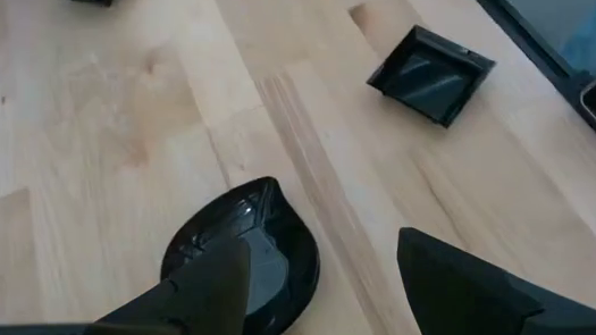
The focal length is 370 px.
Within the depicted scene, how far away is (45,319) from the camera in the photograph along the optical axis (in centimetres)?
22.3

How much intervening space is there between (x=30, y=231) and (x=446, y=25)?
33.5cm

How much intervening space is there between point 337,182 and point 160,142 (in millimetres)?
132

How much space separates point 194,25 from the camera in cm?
30.9

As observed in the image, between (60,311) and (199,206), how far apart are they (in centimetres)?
10.8

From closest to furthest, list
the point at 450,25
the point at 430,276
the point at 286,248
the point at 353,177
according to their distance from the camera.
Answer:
the point at 430,276
the point at 286,248
the point at 353,177
the point at 450,25

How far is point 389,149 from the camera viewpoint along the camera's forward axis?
244 mm

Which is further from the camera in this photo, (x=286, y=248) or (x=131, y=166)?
(x=131, y=166)

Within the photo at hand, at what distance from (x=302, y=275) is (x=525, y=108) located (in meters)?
0.181

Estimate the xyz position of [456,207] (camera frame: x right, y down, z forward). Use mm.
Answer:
(96, 24, 223)

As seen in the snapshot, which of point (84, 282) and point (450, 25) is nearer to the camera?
point (84, 282)

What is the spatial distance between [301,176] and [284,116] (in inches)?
1.90

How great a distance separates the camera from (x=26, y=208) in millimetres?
257

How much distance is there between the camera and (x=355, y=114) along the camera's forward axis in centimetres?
25.7

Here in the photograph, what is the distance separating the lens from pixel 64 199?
0.841 feet

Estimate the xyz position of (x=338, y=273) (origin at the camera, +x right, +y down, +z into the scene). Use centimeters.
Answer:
(2.4, 6.2, 21.5)

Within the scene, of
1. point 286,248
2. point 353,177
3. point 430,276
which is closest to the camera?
point 430,276

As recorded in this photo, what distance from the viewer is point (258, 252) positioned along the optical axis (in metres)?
0.204

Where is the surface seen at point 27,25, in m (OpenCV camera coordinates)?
(-0.251, -0.132, 0.334)

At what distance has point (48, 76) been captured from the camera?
306 millimetres

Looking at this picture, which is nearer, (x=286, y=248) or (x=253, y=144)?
(x=286, y=248)

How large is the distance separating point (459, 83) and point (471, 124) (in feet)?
0.093

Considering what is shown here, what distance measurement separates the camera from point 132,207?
0.248 meters
